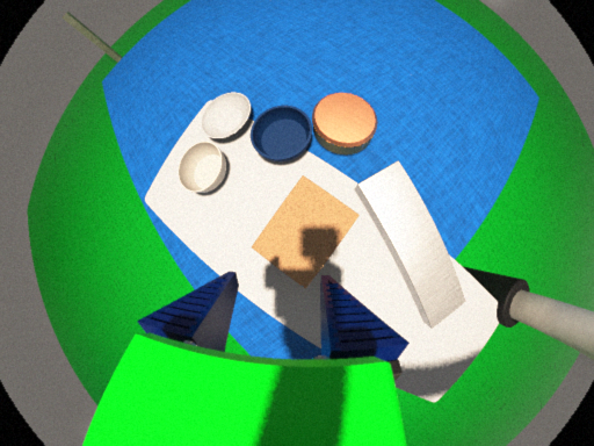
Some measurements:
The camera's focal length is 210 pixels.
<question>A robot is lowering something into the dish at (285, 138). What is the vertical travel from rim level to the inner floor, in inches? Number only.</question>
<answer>0.9</answer>
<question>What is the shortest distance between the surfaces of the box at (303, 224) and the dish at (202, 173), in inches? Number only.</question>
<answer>3.6</answer>
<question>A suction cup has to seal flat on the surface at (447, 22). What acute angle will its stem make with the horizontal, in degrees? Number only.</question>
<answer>90</answer>
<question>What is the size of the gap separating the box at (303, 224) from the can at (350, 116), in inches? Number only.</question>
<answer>2.1</answer>
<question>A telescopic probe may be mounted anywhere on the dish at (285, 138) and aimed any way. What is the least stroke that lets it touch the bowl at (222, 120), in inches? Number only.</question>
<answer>0.6</answer>
